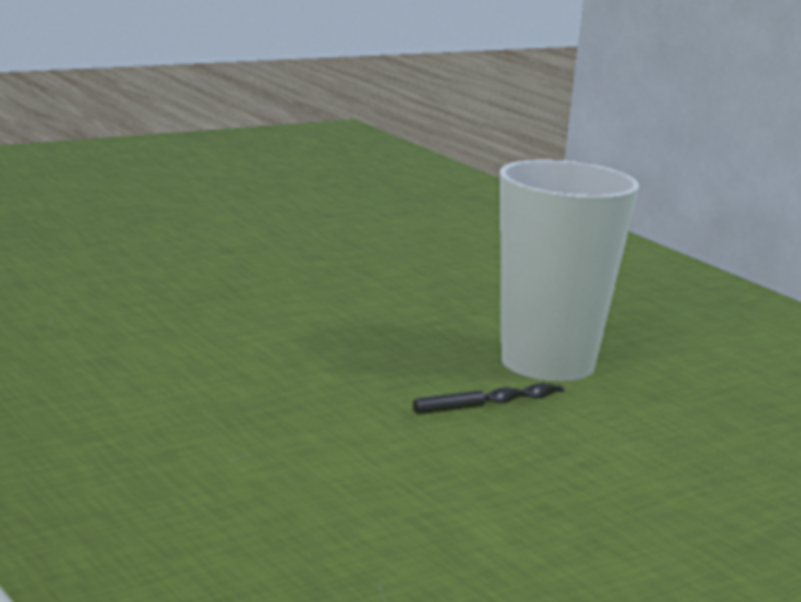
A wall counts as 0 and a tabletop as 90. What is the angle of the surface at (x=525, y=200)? roughly 6°
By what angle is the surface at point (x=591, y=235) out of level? roughly 84°
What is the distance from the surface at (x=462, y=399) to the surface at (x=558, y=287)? roughly 8 centimetres
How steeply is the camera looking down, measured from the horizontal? roughly 19°
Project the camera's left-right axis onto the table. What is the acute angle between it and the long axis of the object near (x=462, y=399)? roughly 26°
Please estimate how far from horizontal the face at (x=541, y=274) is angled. roughly 84°
